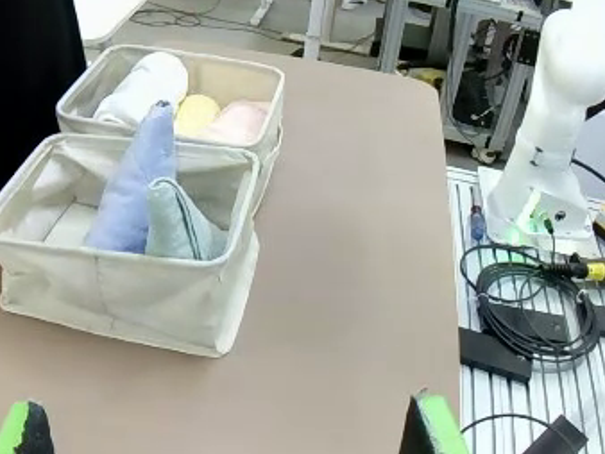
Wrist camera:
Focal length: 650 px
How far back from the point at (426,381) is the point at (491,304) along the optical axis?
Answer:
30.3 cm.
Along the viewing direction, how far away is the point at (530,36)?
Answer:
247.8 cm.
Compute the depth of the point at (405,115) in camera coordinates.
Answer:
117.4 cm.
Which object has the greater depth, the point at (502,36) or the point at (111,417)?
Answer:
The point at (502,36).
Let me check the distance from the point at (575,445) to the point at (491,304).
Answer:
27.6 cm.
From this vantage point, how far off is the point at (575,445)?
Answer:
81.4 cm.
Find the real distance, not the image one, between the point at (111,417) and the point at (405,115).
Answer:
78.6 cm.
